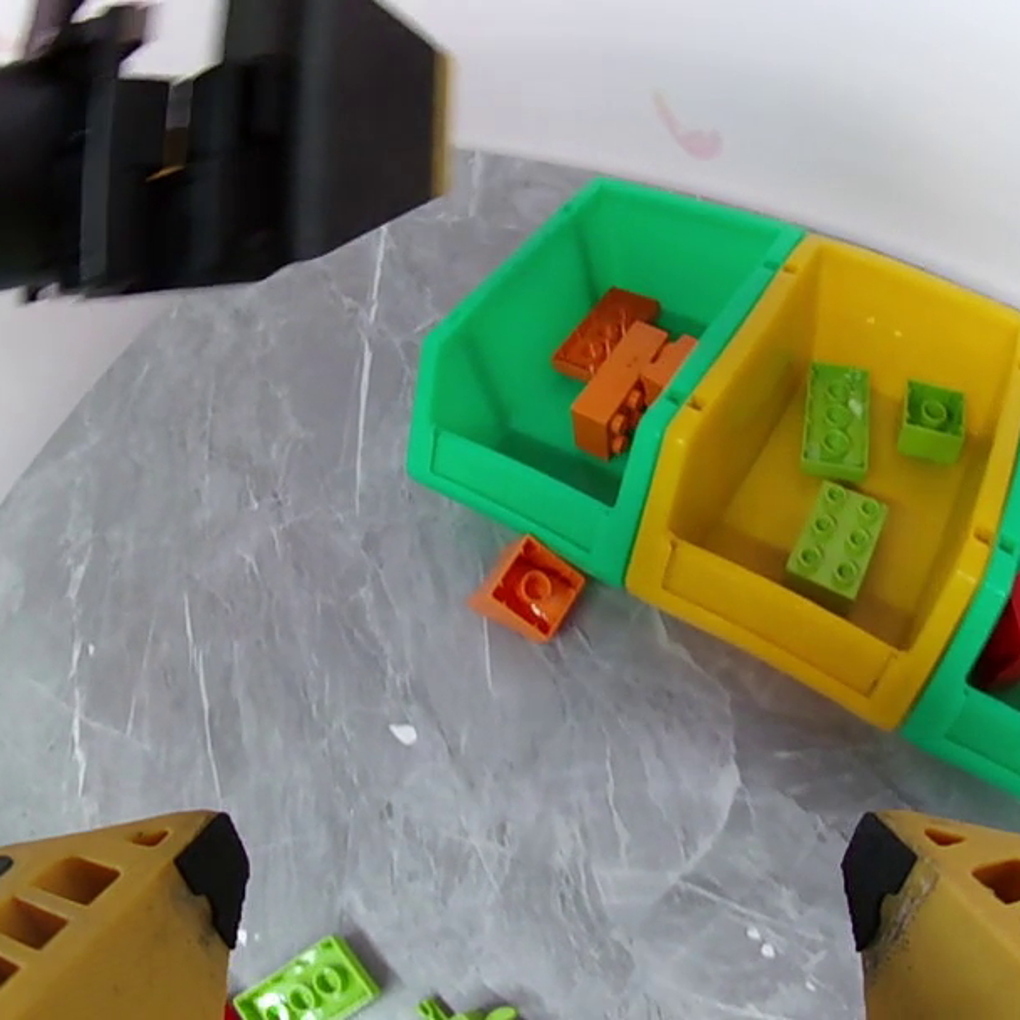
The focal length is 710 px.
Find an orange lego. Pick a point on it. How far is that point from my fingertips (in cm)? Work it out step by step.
Where the fingertips would meet: at (555, 862), depth ≈ 9.0 cm
Orange lego: at (532, 589), depth ≈ 29.4 cm
Forward = object depth - fingertip depth = 29.4 - 9.0 = 20.4 cm
Right of the fingertips ≈ -0.5 cm
Down from the fingertips ≈ -1.7 cm
Distance = sqrt(forward^2 + right^2 + down^2) = sqrt(20.4^2 + (-0.5)^2 + (-1.7)^2) = 20.5 cm
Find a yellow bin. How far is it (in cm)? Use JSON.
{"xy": [728, 500], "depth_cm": 30.7}
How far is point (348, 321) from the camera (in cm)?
45.1
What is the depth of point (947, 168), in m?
0.333
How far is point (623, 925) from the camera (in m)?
0.231
